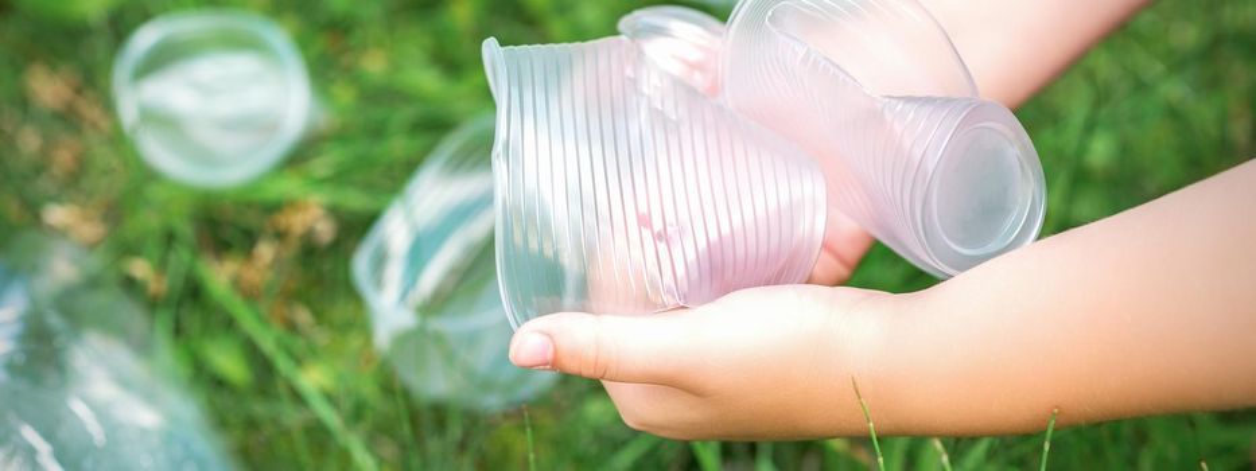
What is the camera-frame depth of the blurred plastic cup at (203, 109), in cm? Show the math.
Edges: (114, 99), (317, 99)
Actual span across the view ≈ 8.5 cm
Span in pixels = 317 − 114 = 203 px
Focal length ≈ 2060 px
Depth = focal length × actual span / span in pixels = 2060 × 8.5 / 203 = 86.3 cm
